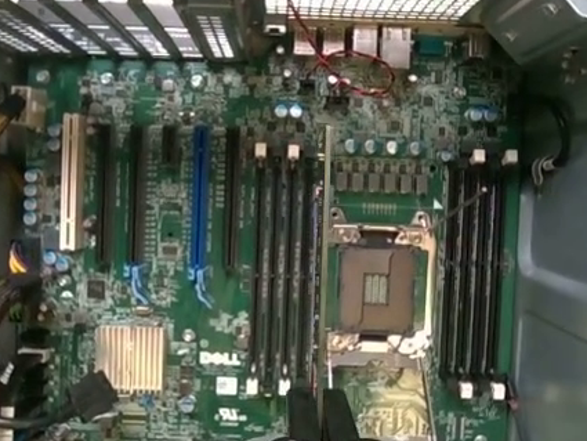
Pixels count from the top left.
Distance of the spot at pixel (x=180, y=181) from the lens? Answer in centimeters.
About 35.2 cm.

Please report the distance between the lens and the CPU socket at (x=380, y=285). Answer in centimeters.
About 35.9 cm.

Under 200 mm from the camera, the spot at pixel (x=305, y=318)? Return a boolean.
False

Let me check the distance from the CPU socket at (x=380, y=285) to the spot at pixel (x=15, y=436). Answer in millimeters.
About 240 mm.

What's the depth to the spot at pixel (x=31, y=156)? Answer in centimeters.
About 34.7 cm.

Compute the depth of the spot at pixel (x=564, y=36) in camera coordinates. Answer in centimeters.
About 25.3 cm.

